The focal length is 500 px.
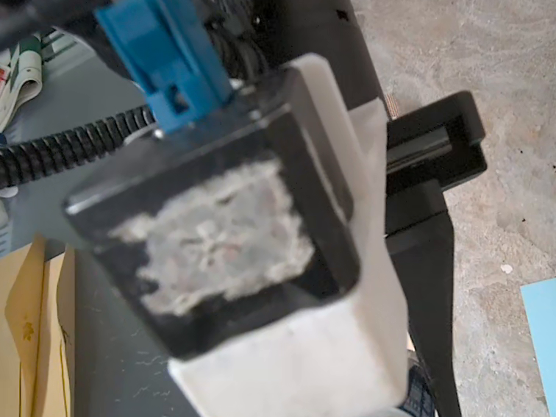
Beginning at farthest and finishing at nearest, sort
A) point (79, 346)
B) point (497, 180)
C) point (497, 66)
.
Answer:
point (79, 346) → point (497, 66) → point (497, 180)

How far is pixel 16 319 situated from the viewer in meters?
0.619

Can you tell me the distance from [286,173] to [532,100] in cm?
40.7

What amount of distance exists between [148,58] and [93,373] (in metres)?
0.558

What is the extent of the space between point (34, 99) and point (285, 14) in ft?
2.387

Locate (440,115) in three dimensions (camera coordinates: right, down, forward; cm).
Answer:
(4.6, -2.4, 13.4)

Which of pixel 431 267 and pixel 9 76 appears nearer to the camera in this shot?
pixel 431 267

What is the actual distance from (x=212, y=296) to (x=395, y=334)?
0.029 meters

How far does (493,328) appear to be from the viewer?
1.167 feet

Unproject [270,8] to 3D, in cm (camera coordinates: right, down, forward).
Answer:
(-0.1, -5.5, 15.4)

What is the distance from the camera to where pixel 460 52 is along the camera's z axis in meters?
0.447

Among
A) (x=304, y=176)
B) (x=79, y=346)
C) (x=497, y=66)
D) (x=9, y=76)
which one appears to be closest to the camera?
(x=304, y=176)

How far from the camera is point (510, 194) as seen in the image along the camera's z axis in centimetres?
38.1

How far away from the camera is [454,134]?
13.9 centimetres

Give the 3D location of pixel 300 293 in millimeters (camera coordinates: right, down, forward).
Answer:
(3, 11, 65)

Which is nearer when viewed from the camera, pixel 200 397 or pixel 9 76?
pixel 200 397

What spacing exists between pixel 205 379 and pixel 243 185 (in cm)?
2.8

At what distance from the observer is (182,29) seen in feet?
0.235

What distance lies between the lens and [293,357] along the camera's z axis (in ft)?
0.224

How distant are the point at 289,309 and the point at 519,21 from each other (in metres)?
0.452

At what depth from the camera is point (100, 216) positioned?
0.063m

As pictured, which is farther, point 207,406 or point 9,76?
point 9,76

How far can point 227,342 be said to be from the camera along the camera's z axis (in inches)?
2.69
